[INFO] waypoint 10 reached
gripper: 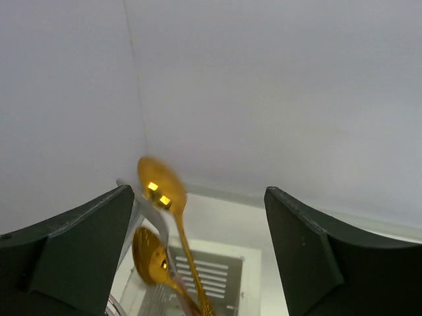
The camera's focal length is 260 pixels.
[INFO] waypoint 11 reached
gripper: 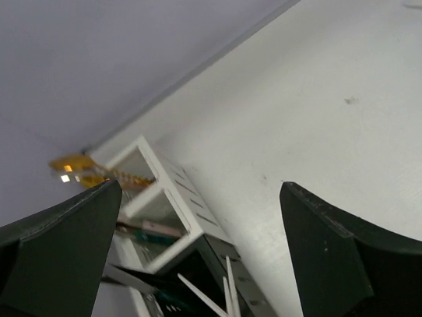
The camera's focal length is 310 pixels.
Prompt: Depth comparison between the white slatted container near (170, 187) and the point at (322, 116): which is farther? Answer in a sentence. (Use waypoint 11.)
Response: Between the point at (322, 116) and the white slatted container near (170, 187), the one that lies farther from the camera is the point at (322, 116).

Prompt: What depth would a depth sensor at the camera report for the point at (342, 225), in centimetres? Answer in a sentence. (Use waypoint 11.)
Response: The point at (342, 225) lies at roughly 8.9 centimetres from the camera.

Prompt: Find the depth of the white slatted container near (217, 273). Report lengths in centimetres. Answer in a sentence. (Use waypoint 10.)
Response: The white slatted container near (217, 273) appears at a camera distance of 24.0 centimetres.

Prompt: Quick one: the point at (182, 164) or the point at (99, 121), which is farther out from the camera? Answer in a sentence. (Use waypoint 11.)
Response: Of the two, the point at (99, 121) and the point at (182, 164), the farther is the point at (99, 121).

